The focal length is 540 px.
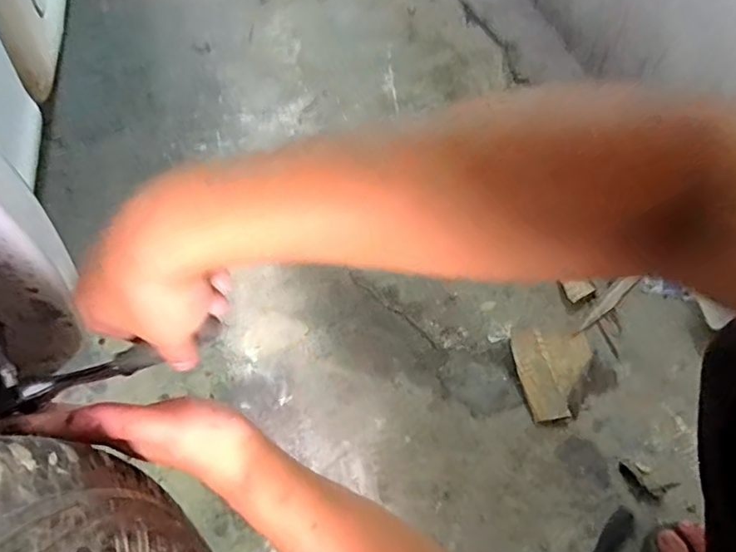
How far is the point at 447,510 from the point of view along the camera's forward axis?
2.161 feet

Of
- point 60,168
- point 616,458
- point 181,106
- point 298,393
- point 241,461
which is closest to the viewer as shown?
point 241,461

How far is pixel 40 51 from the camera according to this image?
1.948 feet

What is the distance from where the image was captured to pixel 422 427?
2.365 feet

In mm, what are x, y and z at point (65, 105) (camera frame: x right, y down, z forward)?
(-607, -339, 1148)

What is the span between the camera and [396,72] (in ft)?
4.017

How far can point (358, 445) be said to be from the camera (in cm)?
71.9

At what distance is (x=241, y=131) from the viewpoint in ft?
3.645

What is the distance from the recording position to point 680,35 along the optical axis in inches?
35.64

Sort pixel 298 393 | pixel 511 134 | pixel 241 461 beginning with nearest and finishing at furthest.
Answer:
pixel 511 134, pixel 241 461, pixel 298 393

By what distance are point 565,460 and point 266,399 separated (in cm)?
41.8

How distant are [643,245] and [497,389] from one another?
557 mm

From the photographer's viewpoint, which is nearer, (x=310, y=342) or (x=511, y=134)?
(x=511, y=134)

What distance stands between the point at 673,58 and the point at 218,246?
969 millimetres

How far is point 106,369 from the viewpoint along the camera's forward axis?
359 millimetres

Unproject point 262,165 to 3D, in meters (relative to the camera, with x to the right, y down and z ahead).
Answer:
(-0.044, -0.046, 0.235)

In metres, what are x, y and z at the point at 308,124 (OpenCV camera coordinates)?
(-0.113, -0.293, 1.090)

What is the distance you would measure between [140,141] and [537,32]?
925 millimetres

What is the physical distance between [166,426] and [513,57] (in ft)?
3.745

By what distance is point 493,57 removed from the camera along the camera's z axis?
4.002 feet

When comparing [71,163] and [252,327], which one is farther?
[71,163]

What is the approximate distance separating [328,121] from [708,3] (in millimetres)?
660

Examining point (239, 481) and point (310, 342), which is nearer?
point (239, 481)
